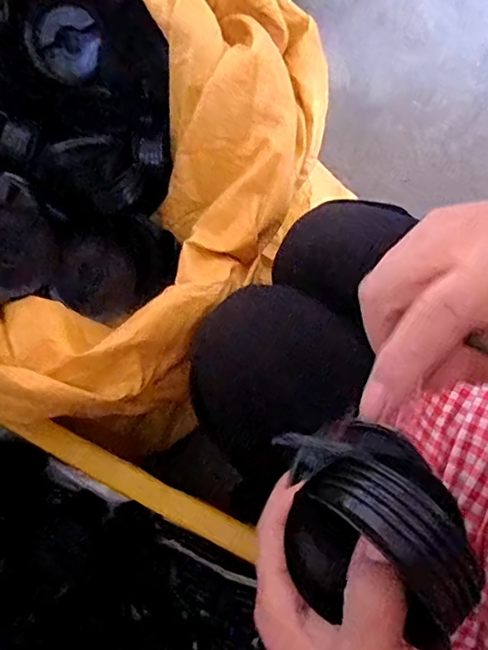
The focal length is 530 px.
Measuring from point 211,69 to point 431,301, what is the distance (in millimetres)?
381

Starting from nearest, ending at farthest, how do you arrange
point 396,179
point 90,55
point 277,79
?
point 277,79
point 90,55
point 396,179

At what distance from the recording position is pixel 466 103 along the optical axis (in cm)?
95.9

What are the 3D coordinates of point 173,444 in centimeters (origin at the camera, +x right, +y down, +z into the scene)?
(-8.4, 14.3, 63.5)

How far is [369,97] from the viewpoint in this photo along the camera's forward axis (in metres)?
0.951

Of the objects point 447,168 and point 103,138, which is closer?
point 103,138

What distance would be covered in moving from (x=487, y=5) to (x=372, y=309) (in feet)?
3.518

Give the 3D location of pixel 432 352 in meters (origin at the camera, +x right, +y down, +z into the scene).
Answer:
(0.064, 0.009, 0.179)

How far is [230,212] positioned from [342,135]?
509 millimetres

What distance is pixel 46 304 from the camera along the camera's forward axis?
1.426 feet

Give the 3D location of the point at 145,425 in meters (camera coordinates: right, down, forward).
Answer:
(-0.114, 0.117, 0.620)

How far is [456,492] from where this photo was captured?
0.337 meters

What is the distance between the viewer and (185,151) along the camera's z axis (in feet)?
1.662

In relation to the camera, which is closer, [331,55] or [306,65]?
[306,65]

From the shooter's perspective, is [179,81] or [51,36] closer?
[179,81]

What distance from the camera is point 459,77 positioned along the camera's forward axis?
97.1 cm

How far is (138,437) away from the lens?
626 millimetres

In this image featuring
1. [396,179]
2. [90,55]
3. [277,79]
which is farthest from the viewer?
[396,179]

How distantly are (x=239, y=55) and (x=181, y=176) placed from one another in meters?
0.116

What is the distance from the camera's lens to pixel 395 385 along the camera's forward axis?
18.5cm

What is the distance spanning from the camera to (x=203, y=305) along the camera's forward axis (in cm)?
43.5

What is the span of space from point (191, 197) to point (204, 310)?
14.2 cm

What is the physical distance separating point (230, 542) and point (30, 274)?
28.9 cm
